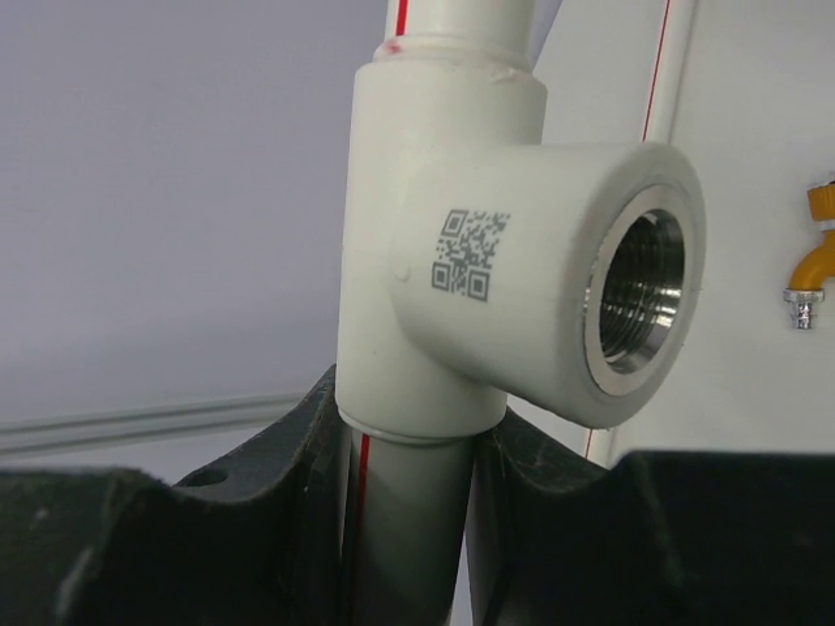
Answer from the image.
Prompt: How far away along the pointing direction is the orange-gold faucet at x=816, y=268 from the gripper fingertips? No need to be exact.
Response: about 16 centimetres

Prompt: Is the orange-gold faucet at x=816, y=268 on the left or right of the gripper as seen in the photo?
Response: right

